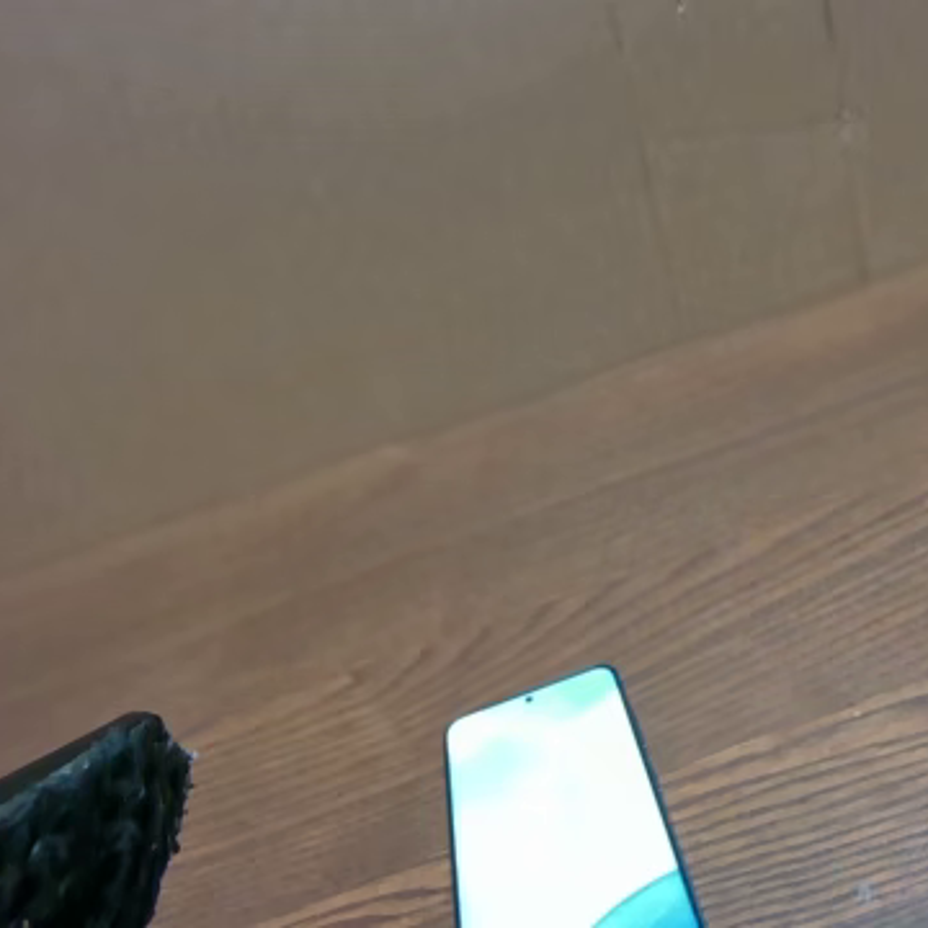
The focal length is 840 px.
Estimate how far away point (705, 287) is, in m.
0.624
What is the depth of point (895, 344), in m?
0.539
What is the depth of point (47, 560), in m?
0.623
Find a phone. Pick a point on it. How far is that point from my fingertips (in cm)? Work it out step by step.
Where the fingertips would meet: at (579, 762), depth ≈ 9.5 cm
Phone: at (565, 841), depth ≈ 28.1 cm
Ahead = object depth - fingertip depth = 28.1 - 9.5 = 18.6 cm
Right of the fingertips ≈ -0.6 cm
Down from the fingertips ≈ 9.3 cm
Straight-line distance = √(ahead² + right² + down²) = √(18.6² + (-0.6)² + 9.3²) = 20.8 cm
